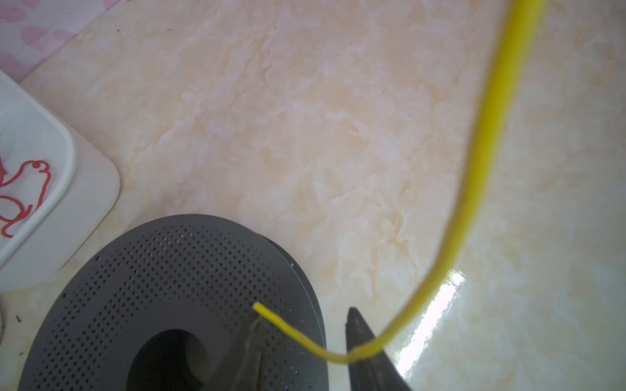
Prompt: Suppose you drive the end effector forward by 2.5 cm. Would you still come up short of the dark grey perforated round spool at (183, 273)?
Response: Yes

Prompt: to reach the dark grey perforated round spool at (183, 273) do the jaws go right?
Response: No

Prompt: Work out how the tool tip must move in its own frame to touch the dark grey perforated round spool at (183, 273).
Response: 8.3 cm left, 2.6 cm down, 5.3 cm forward

